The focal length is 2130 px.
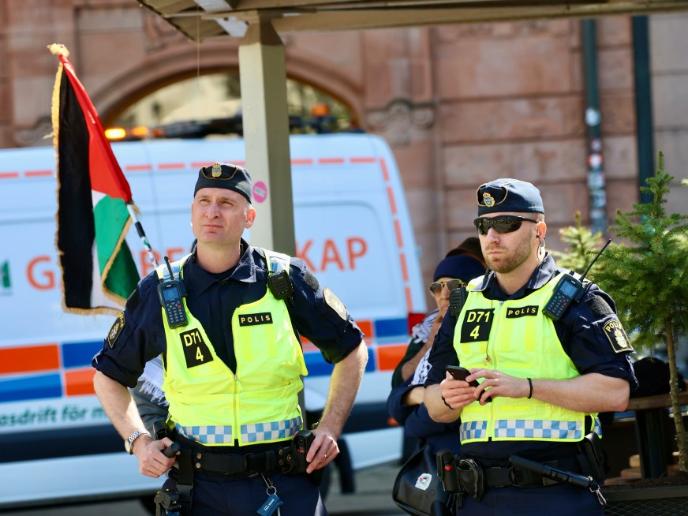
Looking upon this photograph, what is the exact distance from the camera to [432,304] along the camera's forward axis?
25580 mm

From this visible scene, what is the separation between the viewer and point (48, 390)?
13.6 meters

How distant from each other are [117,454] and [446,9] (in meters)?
4.60

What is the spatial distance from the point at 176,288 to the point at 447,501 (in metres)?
1.31

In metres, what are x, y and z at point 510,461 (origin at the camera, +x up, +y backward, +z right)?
(-0.64, -6.72, 0.52)

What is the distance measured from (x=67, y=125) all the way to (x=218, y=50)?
1425cm

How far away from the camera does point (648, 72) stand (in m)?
23.7

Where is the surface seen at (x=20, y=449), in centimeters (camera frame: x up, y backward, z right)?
(-122, -1354, -206)

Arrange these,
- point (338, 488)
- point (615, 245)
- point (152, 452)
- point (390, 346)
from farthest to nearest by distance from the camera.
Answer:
1. point (338, 488)
2. point (390, 346)
3. point (615, 245)
4. point (152, 452)

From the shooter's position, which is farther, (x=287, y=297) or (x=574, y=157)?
(x=574, y=157)

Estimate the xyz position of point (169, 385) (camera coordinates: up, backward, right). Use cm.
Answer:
(-42, -706, -58)

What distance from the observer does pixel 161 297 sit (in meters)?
6.95

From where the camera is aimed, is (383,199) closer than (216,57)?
Yes

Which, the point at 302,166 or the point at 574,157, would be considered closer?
the point at 302,166

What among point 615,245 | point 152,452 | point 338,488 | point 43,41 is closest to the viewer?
point 152,452

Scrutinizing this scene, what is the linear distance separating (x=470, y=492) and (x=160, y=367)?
9.44 ft

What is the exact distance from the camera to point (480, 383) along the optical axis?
21.0 feet

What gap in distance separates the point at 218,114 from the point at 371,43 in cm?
237

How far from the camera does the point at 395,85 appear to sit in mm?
23798

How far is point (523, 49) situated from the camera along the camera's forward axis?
23816mm

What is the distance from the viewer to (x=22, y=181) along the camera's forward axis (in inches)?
545

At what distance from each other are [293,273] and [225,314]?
40 cm

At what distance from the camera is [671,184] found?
23.4 meters
